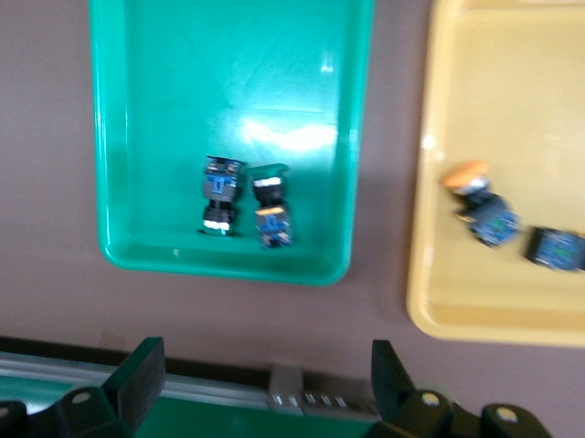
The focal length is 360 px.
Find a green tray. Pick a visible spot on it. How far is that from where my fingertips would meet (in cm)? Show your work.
Where the fingertips would meet: pixel (271, 348), depth ≈ 16.4 cm
Green tray: pixel (254, 82), depth ≈ 34.3 cm
Ahead = object depth − fingertip depth = 34.3 − 16.4 = 17.9 cm
Right of the fingertips ≈ -2.8 cm
Down from the fingertips ≈ -19.4 cm
Total distance = √(ahead² + right² + down²) = √(17.9² + (-2.8)² + (-19.4)²) = 26.5 cm
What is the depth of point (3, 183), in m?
0.38
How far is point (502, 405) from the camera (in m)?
0.10
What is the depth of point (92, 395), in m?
0.11
